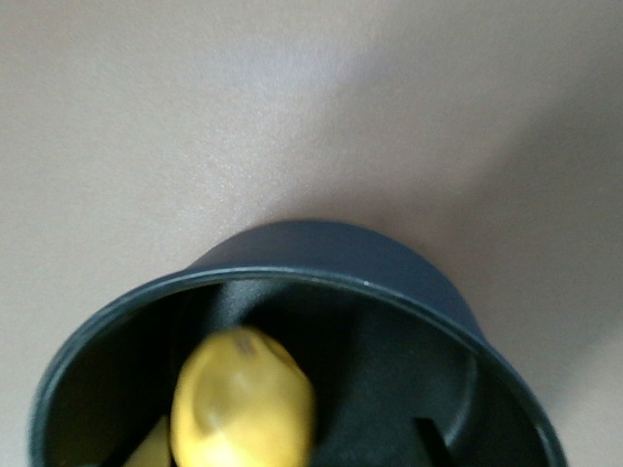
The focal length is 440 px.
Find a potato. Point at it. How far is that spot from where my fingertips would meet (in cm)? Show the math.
Where the fingertips would meet: at (292, 428), depth ≈ 16.4 cm
Potato: at (242, 431), depth ≈ 15.3 cm
Ahead = object depth − fingertip depth = 15.3 − 16.4 = -1.1 cm
Right of the fingertips ≈ -1.7 cm
Down from the fingertips ≈ -0.3 cm
Straight-line distance = √(ahead² + right² + down²) = √((-1.1)² + (-1.7)² + (-0.3)²) = 2.0 cm
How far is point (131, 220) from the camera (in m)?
0.20
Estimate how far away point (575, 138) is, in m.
0.17
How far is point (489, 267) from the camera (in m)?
0.19
